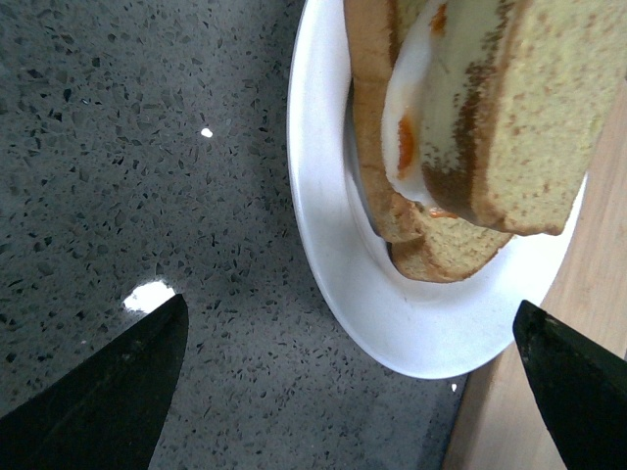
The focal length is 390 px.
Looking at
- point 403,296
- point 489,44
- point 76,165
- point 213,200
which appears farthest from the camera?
point 403,296

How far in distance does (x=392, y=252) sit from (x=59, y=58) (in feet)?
0.431

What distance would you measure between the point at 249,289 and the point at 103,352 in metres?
0.067

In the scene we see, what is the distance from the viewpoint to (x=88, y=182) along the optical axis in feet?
0.348

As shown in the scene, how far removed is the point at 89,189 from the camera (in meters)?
0.107

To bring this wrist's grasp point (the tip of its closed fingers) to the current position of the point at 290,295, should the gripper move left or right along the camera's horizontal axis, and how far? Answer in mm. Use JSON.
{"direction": "left", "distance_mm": 19}

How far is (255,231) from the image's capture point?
0.139 meters

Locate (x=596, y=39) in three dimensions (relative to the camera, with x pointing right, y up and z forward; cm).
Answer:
(8.1, 5.8, 11.2)

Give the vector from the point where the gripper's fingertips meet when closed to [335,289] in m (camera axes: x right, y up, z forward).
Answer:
(-0.003, 0.003, 0.020)

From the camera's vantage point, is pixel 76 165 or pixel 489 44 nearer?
pixel 489 44

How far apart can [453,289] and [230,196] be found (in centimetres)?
11.7

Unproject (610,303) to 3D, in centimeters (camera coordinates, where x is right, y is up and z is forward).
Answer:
(24.5, -5.1, 31.9)

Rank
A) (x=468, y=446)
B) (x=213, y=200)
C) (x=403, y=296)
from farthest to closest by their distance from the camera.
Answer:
(x=468, y=446) → (x=403, y=296) → (x=213, y=200)

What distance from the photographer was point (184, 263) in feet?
0.412

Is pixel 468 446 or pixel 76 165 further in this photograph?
pixel 468 446

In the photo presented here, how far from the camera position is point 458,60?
0.088 m

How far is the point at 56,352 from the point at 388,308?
10.8 centimetres

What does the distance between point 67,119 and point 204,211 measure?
0.146 feet

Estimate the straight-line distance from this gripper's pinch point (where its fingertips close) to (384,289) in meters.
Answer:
0.053

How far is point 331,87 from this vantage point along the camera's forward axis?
0.391 feet

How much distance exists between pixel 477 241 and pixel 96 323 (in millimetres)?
153

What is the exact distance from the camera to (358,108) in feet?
0.425

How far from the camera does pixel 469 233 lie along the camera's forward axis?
0.170m

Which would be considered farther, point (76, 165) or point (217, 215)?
point (217, 215)

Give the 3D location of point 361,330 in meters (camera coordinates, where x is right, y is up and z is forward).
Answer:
(0.016, -0.030, 0.131)

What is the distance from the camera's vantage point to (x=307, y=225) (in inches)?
4.51

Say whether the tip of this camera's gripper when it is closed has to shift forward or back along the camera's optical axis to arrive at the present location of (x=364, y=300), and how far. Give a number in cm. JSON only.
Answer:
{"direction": "forward", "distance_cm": 3.5}
